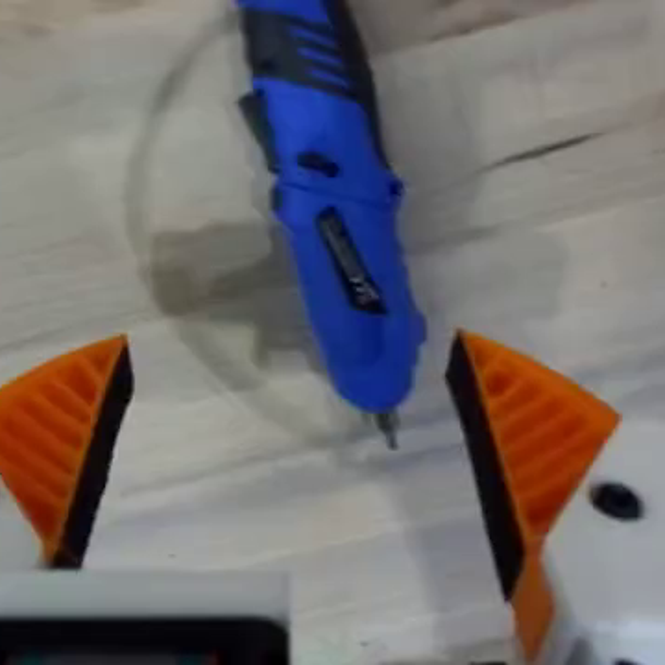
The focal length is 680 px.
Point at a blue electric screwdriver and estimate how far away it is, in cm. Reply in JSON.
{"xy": [311, 104], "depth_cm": 26.6}
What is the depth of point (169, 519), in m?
0.36
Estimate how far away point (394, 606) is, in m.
0.38
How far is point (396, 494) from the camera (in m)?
0.35
